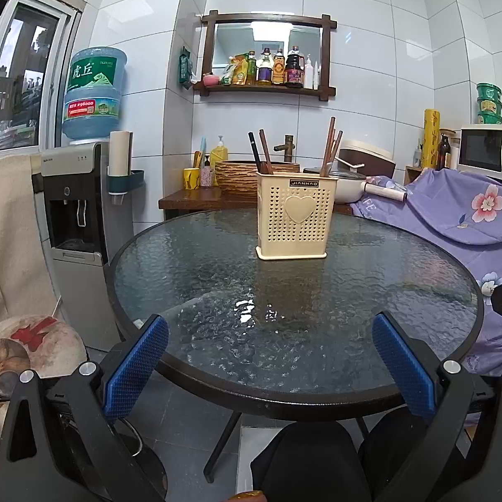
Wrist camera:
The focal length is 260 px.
**Question:** Across, is the cream perforated utensil holder bigger than 6 centimetres? Return a boolean.
**Answer:** true

**Question:** Could you estimate how far the cream perforated utensil holder is from the camera (centimeters)? Round it. Write numbers in words.
**Answer:** forty-four centimetres

**Question:** What depth would a depth sensor at the camera report for the purple flowered cloth (centimeters)? Round it. Write numbers in words.
**Answer:** sixty-four centimetres

